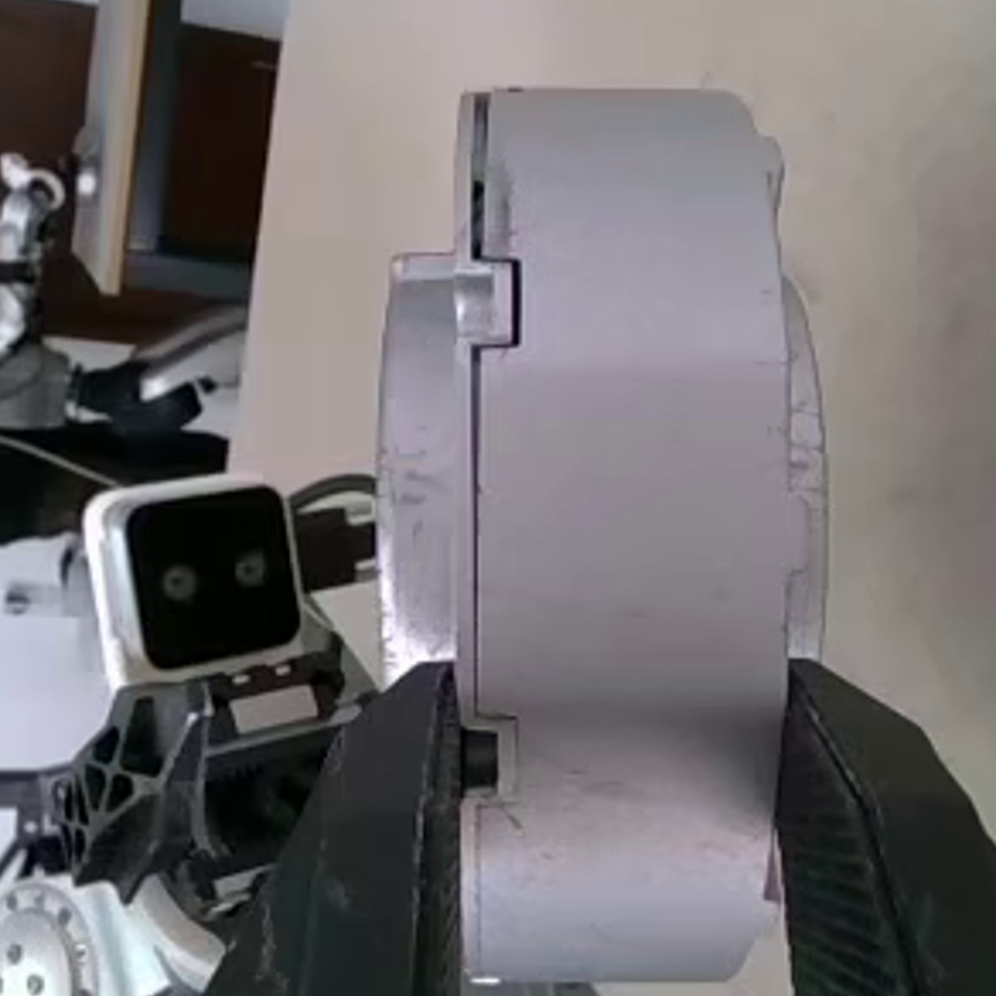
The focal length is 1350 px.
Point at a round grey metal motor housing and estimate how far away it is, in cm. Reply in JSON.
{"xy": [605, 523], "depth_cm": 9.2}
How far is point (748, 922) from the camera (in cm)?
9.9
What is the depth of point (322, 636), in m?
0.287
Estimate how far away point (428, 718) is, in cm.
8.8
